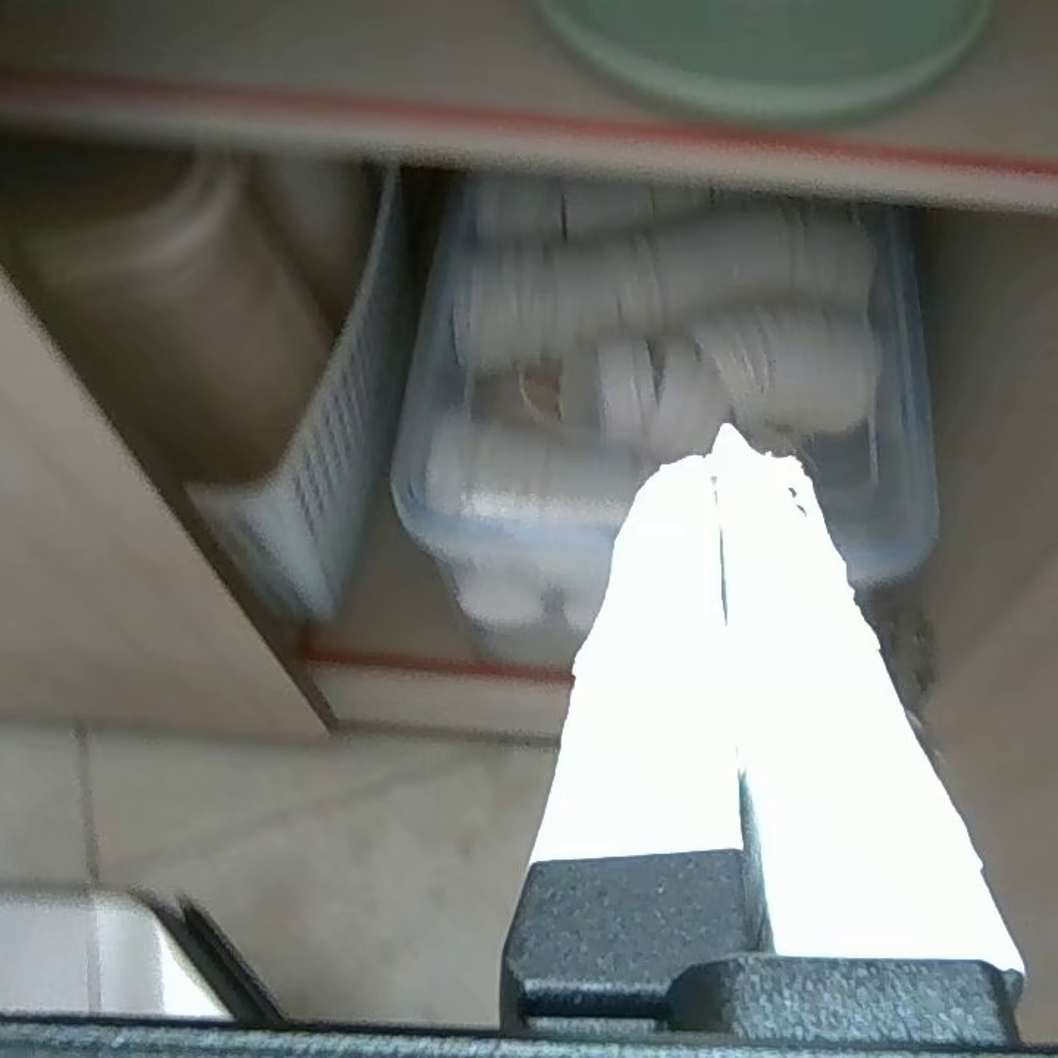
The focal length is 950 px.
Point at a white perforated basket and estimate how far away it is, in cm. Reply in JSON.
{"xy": [285, 519], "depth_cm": 59.1}
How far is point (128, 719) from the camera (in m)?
0.70
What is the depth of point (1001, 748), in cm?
50.5
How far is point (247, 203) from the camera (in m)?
0.51
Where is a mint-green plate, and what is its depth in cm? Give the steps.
Pixel: (748, 60)
Edge pixels: (589, 62), (957, 62)
Span in pixels = 957 - 589 = 368 px
True span ≈ 14.9 cm
Distance = focal length × true span / span in pixels = 950 × 14.9 / 368 = 38.5 cm
